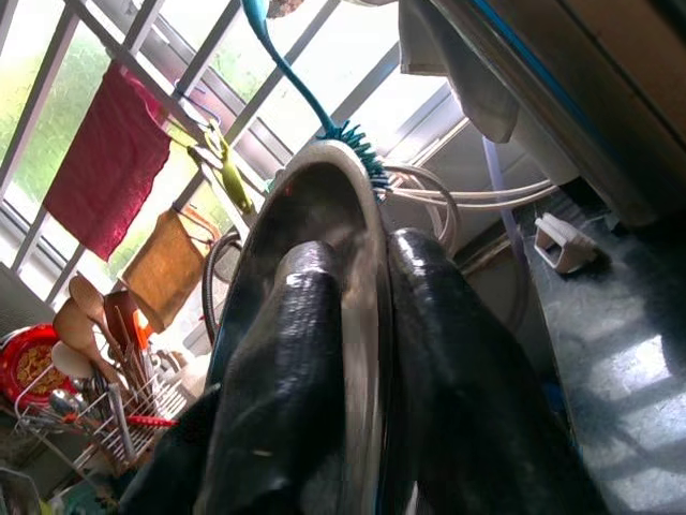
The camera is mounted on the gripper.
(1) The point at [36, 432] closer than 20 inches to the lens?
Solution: No
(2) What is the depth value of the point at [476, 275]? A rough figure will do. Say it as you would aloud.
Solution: Twenty inches
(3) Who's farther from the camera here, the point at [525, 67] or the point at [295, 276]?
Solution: The point at [525, 67]
